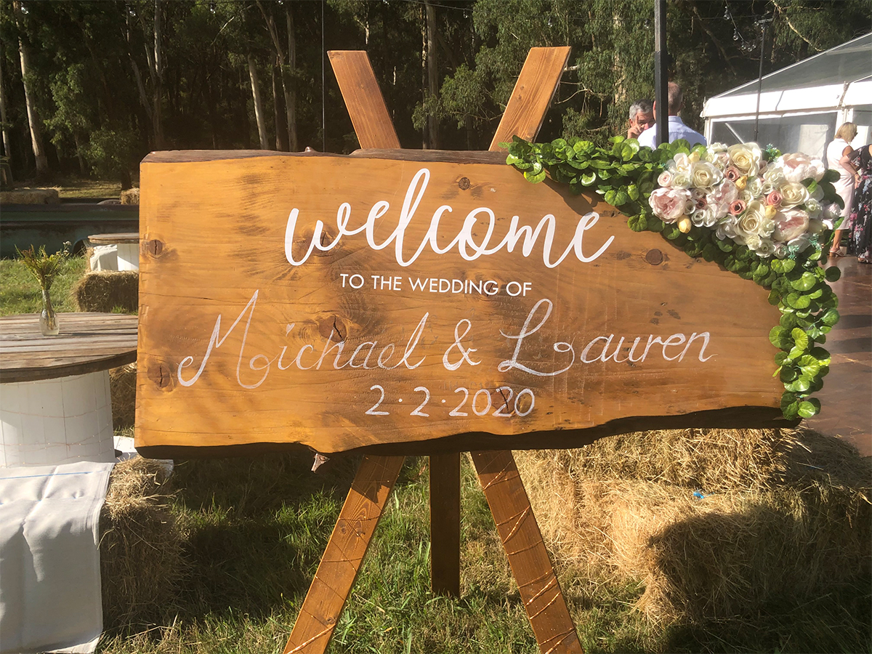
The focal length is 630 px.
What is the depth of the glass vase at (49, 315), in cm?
290.4
